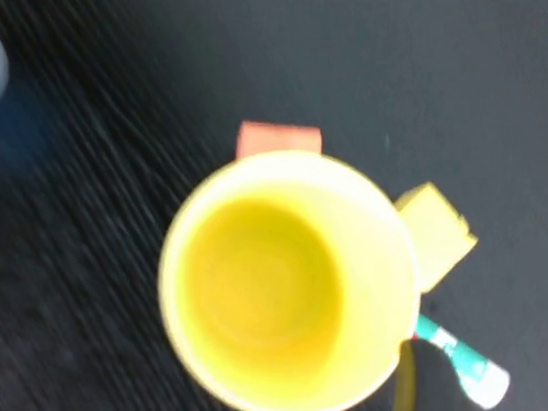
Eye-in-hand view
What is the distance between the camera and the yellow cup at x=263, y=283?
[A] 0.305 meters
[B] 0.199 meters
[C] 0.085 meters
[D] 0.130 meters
A
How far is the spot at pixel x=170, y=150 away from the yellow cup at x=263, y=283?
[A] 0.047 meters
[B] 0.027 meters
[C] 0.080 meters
C
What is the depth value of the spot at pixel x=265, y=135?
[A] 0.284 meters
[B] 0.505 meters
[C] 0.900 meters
A
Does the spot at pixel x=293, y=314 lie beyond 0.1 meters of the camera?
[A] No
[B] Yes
B
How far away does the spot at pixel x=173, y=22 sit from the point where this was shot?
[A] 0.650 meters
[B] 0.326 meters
B
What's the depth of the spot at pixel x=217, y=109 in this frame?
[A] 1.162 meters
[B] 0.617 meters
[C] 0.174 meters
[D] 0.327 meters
D
